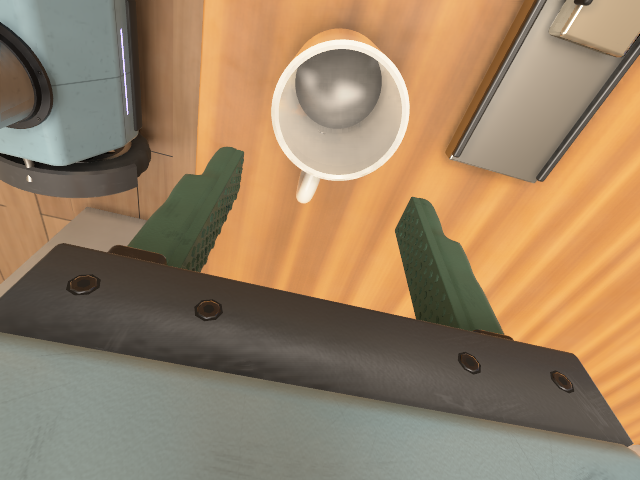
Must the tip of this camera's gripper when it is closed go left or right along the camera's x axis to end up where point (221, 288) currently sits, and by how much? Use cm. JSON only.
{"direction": "left", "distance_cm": 2.1}

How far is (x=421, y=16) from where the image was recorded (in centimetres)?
22.8

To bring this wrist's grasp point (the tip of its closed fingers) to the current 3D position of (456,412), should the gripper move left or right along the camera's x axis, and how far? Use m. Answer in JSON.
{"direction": "right", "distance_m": 0.021}

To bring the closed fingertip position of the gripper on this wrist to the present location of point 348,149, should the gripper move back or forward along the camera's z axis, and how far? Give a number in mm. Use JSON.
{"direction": "forward", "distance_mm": 83}

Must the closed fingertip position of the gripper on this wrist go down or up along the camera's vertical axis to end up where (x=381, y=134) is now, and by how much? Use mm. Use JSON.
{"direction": "up", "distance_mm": 47}

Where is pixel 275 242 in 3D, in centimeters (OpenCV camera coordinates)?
(-4.6, 0.3, 35.0)

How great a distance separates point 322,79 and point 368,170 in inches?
3.63

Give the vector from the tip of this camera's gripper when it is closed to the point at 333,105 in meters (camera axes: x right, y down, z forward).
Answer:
(0.008, -0.082, 0.107)

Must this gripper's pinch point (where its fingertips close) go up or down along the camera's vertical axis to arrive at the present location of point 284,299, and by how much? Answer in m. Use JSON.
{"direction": "down", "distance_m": 0.033}

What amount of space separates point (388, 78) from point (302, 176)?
0.091 meters

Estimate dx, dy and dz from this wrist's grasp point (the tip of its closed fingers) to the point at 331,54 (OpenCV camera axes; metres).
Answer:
(0.006, -0.110, 0.086)

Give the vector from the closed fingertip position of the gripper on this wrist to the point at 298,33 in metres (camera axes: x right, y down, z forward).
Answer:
(-0.017, -0.124, 0.085)

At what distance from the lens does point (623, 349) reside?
437 mm

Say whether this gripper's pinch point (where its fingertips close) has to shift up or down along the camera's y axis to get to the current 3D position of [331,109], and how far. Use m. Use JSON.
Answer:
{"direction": "up", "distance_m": 0.080}

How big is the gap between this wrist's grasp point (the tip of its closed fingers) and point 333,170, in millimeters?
64

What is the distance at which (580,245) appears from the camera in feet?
1.110

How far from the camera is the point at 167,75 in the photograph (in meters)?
0.943

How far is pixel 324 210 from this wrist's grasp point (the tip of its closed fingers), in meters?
0.173

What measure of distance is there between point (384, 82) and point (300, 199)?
0.101 metres

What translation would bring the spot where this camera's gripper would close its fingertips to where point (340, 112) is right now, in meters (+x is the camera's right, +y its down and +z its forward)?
(0.014, -0.078, 0.110)
